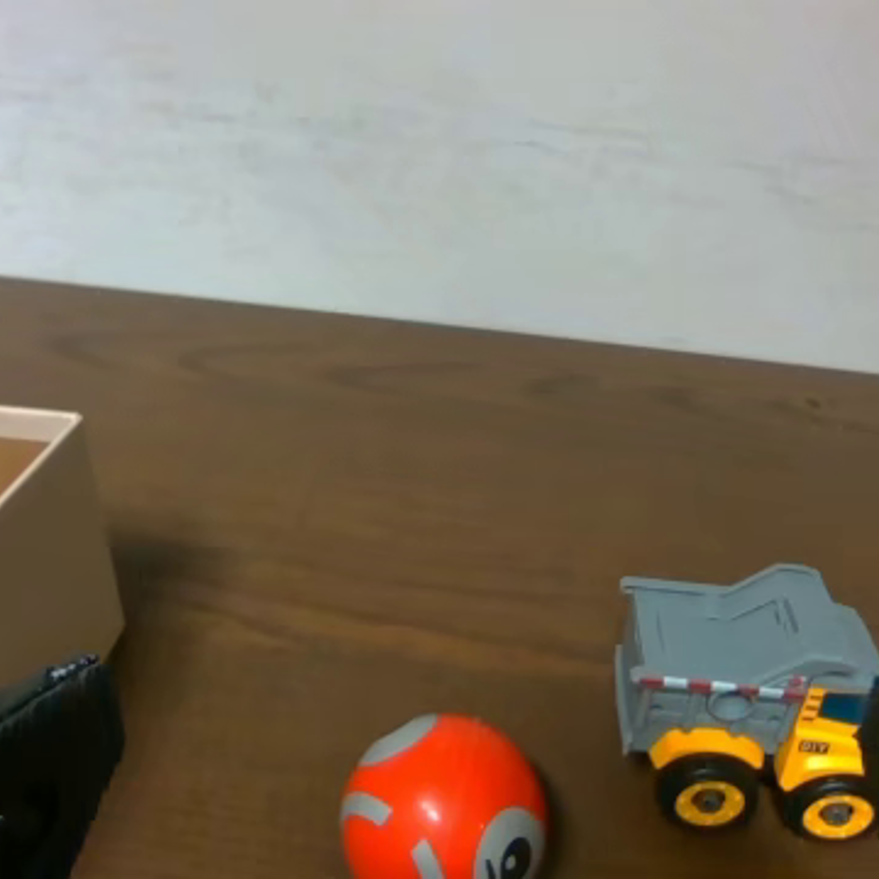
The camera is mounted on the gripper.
> Could you tell me how far to the left or right the red ball at (445, 802) is from the fingers? No need to be exact. Write numbers in words.
Left: ten millimetres
> Along the gripper's pointing direction, would the red ball at (445, 802) lie beyond a 200 millimetres advance? (Y/N)
N
> Is the grey-and-yellow toy truck at (748, 660) sitting left or right of the fingertips?
Right
> How far does the hand have to reach forward to get level with the grey-and-yellow toy truck at (748, 660)? No need to be exact. Write numbers in words.
One hundred twenty-five millimetres
